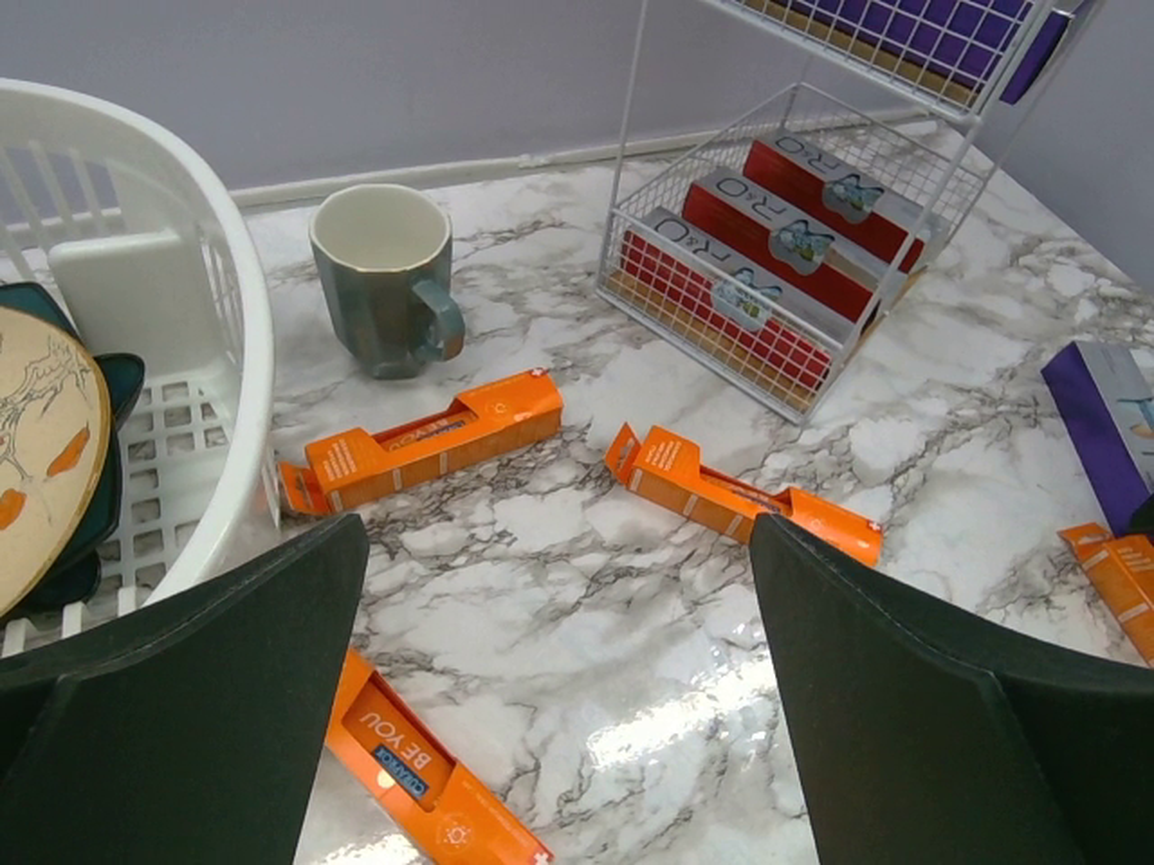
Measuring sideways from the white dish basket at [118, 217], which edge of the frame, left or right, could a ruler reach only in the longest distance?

Right

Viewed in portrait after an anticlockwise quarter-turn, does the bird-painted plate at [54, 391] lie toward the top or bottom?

Bottom

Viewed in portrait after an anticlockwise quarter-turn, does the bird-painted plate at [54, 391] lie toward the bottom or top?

Bottom

